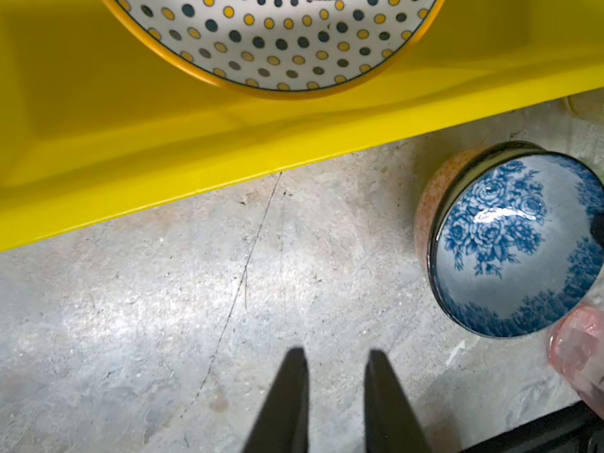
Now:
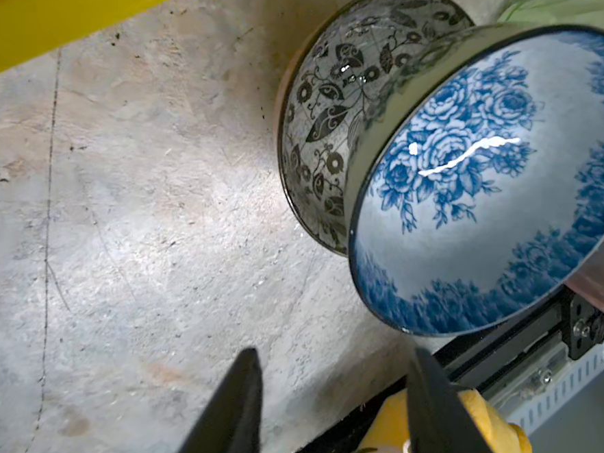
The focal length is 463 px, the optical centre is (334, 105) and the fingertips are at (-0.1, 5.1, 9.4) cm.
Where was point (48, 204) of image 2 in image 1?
[260, 227]
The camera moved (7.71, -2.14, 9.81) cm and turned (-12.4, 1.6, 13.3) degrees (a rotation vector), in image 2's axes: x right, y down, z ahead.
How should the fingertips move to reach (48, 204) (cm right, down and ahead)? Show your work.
Same point in image 1: (260, 227)
Lens distortion: small
Corrected for the turn = (260, 227) rotated by (12.4, -1.6, -13.3) degrees = (267, 140)
Shift in x = 267 - 48 = 219 px
Pixels from centre = 267 - 334 = -67 px
Depth = (focal length · move right - pixels from centre · move ahead) / shift = (463 · 7.71 - (-67) · 9.81) / 219 = (3569.73 - (-657.27)) / 219 = 4227 / 219 = 19.3 cm
Right of the camera ≈ -12.0 cm
Down from the camera ≈ 3.8 cm
From the fingertips = (right, down, depth) - fingertips = (-12.0, 3.8, 19.3) - (-0.1, 5.1, 9.4) = (-11.9, -1.3, 9.9) cm
Between the fingers? no
